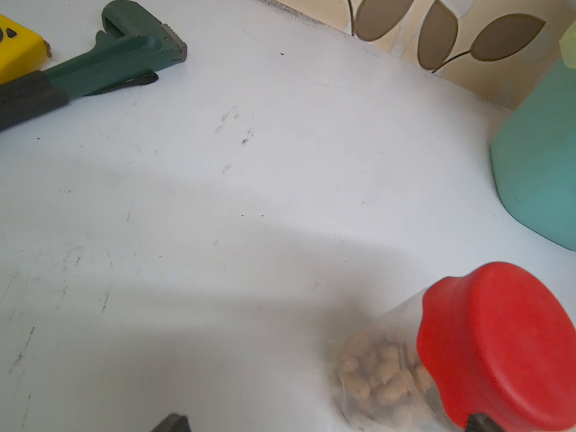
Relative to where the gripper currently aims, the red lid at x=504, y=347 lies 6.7 cm to the right and 0.6 cm up.
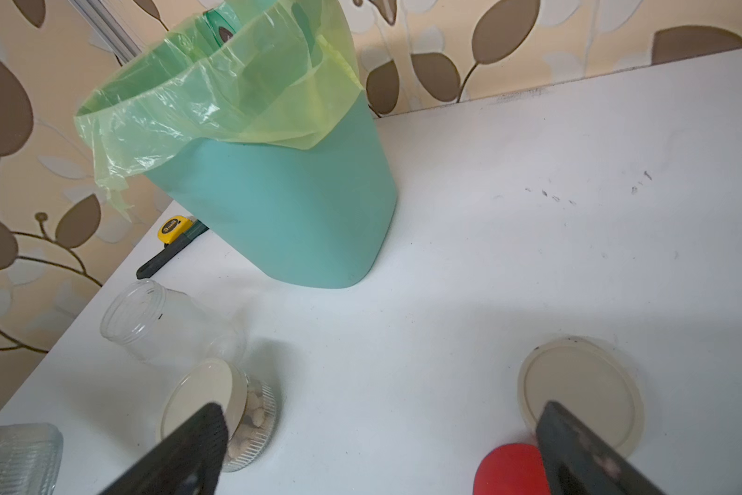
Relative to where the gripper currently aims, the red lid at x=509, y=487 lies 8.5 cm to the right and 13.7 cm down.
